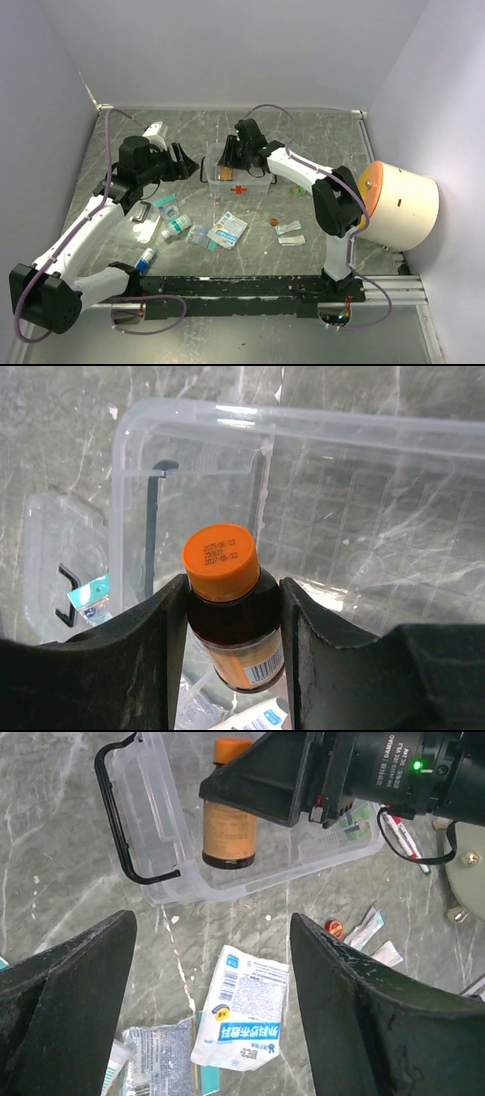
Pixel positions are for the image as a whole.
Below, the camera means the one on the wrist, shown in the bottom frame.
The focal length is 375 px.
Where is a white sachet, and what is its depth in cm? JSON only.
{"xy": [242, 1011], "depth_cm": 36.8}
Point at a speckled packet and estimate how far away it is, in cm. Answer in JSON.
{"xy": [147, 1055], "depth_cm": 32.1}
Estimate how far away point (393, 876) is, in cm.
54.5
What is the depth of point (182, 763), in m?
0.399
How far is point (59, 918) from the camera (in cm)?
31.6
